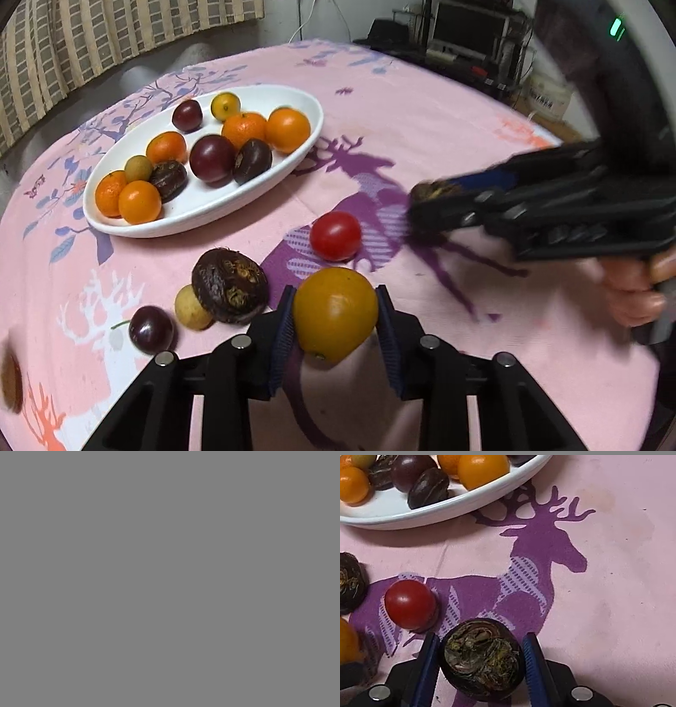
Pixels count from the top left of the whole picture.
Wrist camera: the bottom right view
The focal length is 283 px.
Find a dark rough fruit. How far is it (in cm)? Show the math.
Position in the image: (481, 659)
Endpoints: (454, 627), (511, 693)
Size in the image = sqrt((511 - 454)**2 + (693 - 627)**2) = 87 px
Physical size ~ 3.7 cm
Depth = focal length * physical size / size in the image = 283 * 3.7 / 87 = 12.0 cm
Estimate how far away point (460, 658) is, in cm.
11.1
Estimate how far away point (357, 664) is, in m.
0.133
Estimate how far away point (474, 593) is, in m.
0.171
